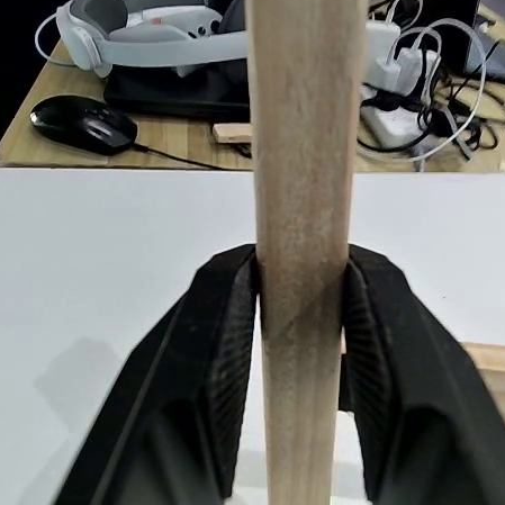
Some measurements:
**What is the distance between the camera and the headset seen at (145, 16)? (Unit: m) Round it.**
0.48 m.

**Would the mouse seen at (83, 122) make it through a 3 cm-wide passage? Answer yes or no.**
No.

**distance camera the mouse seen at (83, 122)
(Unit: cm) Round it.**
37 cm.

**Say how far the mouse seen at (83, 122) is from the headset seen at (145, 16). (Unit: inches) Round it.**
9 in.

